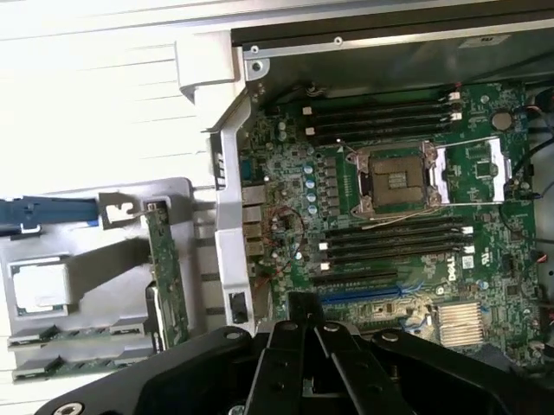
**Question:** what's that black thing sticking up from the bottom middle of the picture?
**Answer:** it's the black gripper that the camera is looking along.

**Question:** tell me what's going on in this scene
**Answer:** a black gripper is over an opened computer case with a green circuit board inside. to the left, a grey tray holds some loose parts, including a square silver piece and a few thin green boards. it looks like a setup for putting a computer together or taking it apart.

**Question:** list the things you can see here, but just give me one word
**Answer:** electronics

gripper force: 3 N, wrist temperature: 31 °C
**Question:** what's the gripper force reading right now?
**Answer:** 3 N

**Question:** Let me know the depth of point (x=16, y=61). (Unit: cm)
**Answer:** 36.9 cm

